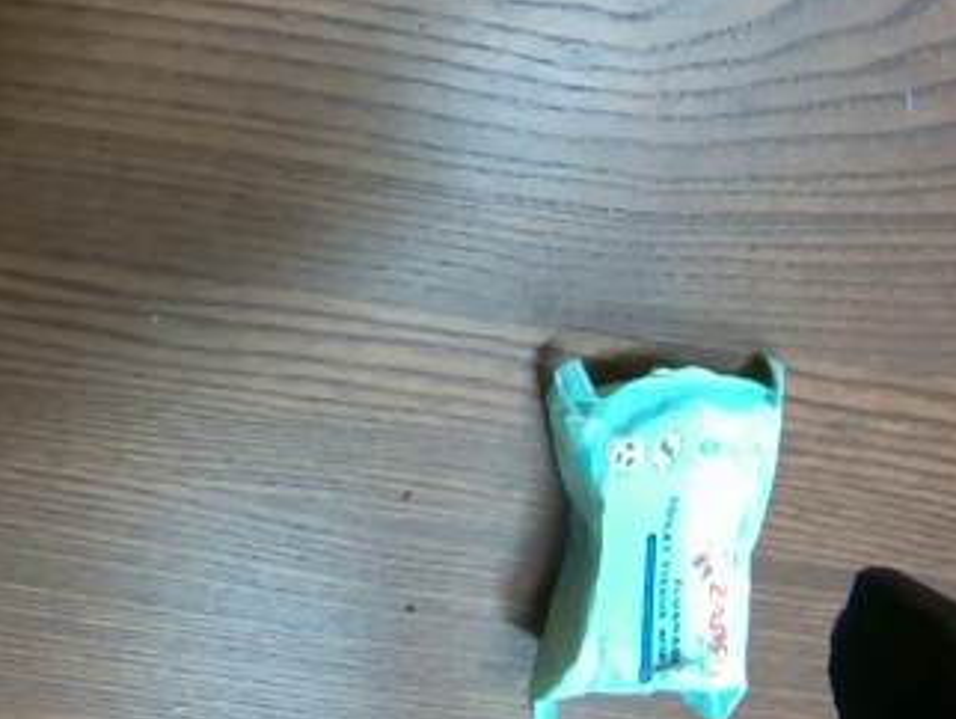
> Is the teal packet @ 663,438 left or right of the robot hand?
I'd say right.
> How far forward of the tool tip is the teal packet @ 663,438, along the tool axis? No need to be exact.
Looks like 6 inches.
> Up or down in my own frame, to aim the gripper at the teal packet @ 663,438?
Shift down.
